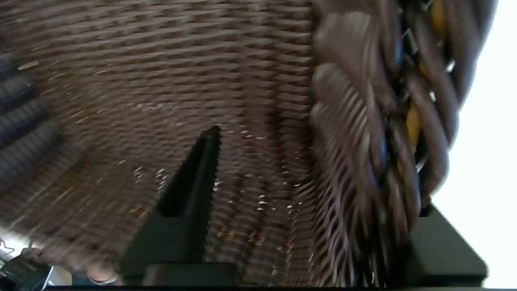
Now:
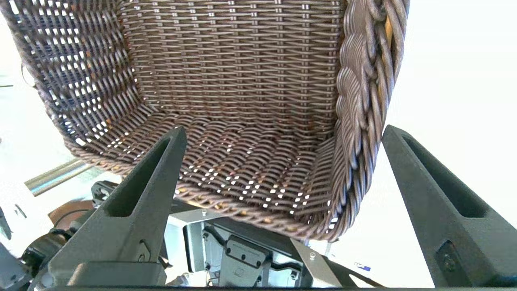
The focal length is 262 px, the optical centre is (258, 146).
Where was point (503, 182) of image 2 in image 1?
[505, 197]
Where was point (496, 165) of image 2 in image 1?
[497, 179]
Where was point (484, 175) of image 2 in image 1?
[484, 189]
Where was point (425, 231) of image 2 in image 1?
on the gripper
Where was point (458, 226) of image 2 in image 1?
on the gripper
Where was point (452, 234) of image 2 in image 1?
on the gripper
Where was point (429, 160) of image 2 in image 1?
on the gripper
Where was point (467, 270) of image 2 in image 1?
on the gripper
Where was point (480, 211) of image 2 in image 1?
on the gripper
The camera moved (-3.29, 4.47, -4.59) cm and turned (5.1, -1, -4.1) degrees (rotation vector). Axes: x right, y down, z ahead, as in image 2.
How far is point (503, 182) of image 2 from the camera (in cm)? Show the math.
Same point in image 1: (505, 197)
Lens distortion: small
Without the rotation = (505, 197) rotated by (-5.1, 1, 4.1) degrees = (515, 241)
Disparity in y = 241 - 182 = 59 px
Pixels from centre = 241 - 146 = 95 px
Depth = (focal length * move down - pixels from centre * move ahead) / disparity = (262 * 4.47 - 95 * (-4.59)) / 59 = (1171.14 - (-436.05)) / 59 = 1607.19 / 59 = 27.2 cm
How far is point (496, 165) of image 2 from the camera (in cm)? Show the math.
Same point in image 1: (497, 179)
Lens distortion: small
Without the rotation = (497, 179) rotated by (-5.1, 1, 4.1) degrees = (506, 222)
Disparity in y = 222 - 165 = 57 px
Pixels from centre = 222 - 146 = 76 px
Depth = (focal length * move down - pixels from centre * move ahead) / disparity = (262 * 4.47 - 76 * (-4.59)) / 57 = (1171.14 - (-348.84)) / 57 = 1519.98 / 57 = 26.7 cm
